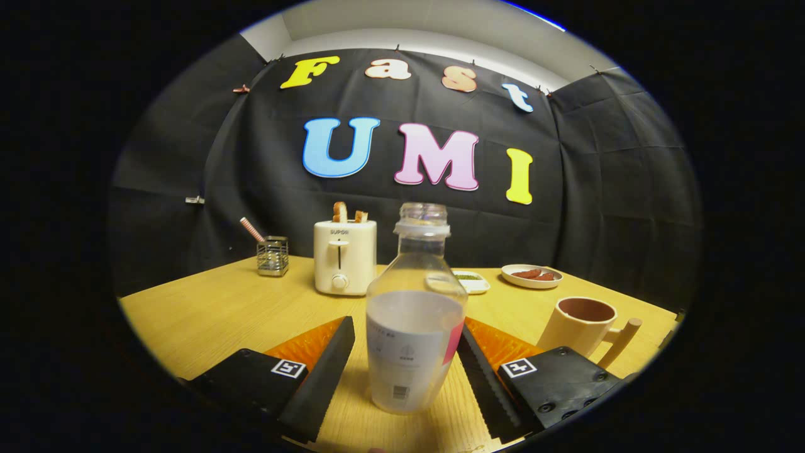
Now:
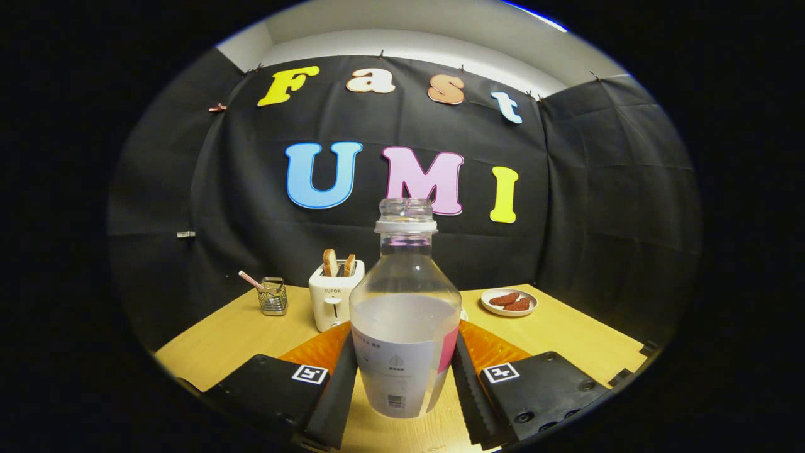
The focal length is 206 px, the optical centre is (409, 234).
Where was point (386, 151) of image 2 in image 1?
[403, 127]
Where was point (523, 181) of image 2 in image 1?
[537, 165]
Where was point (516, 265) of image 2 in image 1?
[535, 247]
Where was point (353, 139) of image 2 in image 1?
[371, 115]
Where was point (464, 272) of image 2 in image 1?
[481, 250]
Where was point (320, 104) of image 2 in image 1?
[340, 86]
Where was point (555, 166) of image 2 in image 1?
[567, 154]
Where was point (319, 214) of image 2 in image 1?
[333, 183]
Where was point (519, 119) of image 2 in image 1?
[530, 108]
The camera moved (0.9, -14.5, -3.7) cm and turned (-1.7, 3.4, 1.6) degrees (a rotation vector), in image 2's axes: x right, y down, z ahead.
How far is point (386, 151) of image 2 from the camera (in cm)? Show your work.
In image 1: (403, 127)
Lens distortion: too large to triangulate
Estimated depth ≈ 76.6 cm
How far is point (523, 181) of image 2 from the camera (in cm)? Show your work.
In image 1: (537, 165)
Lens distortion: too large to triangulate
Estimated depth ≈ 96.9 cm
